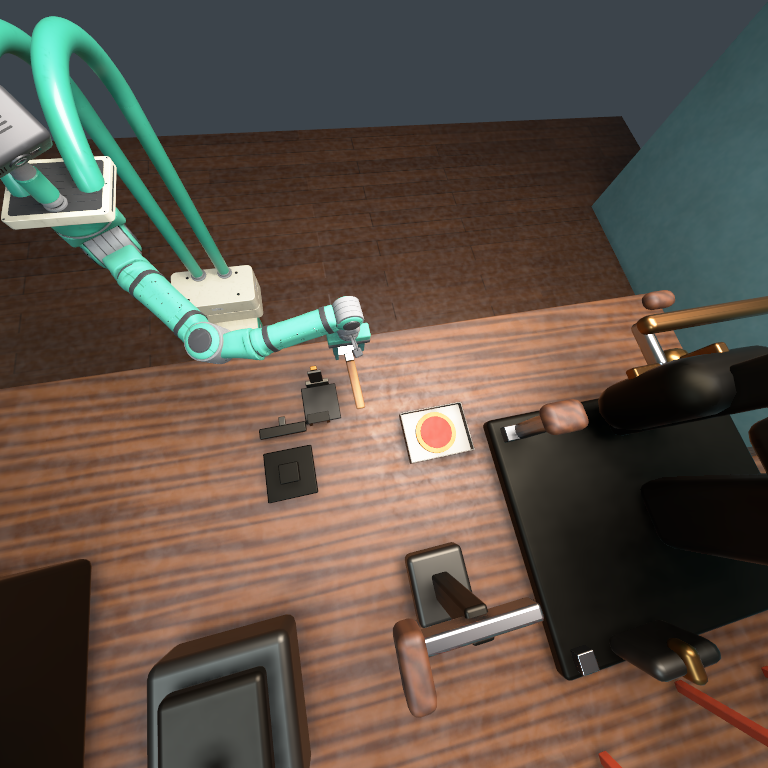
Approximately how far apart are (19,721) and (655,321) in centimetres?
184.7

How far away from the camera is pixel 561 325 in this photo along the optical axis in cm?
154.8

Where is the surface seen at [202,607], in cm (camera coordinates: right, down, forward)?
(-59.5, 73.2, 106.5)

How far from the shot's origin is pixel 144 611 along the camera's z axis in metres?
1.046

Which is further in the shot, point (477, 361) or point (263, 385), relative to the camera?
point (477, 361)

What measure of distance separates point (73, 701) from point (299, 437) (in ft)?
3.080

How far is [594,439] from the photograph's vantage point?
4.306 ft

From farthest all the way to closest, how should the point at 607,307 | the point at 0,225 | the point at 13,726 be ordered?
the point at 0,225
the point at 607,307
the point at 13,726

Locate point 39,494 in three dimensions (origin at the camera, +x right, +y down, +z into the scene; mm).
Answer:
(-1182, 379, 1115)

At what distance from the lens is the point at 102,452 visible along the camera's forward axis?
1175mm

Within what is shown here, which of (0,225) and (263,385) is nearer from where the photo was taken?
(263,385)

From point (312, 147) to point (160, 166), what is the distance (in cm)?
199.6

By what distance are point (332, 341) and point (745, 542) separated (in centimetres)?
131.1

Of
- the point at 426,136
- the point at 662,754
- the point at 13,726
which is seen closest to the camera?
the point at 13,726

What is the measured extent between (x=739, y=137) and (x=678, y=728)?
2913 millimetres

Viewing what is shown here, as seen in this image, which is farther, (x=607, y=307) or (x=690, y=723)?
(x=607, y=307)

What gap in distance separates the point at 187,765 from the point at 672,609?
5.044ft

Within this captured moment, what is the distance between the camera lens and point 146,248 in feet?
7.639

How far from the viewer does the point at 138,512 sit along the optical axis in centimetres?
112.9

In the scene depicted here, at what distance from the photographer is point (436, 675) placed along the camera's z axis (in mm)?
1074

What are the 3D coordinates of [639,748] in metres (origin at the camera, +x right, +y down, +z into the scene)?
(0.842, 1.201, 1.071)

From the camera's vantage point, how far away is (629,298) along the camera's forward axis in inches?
64.58

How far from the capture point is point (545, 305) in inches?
99.81
